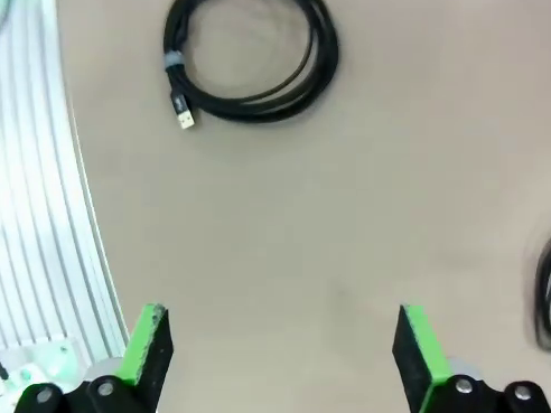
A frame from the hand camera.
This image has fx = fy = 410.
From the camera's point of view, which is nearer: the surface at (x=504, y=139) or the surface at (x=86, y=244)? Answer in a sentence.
It's the surface at (x=504, y=139).

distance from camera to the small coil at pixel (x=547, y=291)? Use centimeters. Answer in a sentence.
I'd estimate 32.0 centimeters.

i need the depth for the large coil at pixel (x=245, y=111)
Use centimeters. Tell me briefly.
32.2 centimeters from the camera.

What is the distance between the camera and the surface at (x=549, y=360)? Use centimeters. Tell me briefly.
Looks like 32.9 centimeters.

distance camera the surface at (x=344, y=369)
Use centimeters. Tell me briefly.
Approximately 33.3 centimeters.

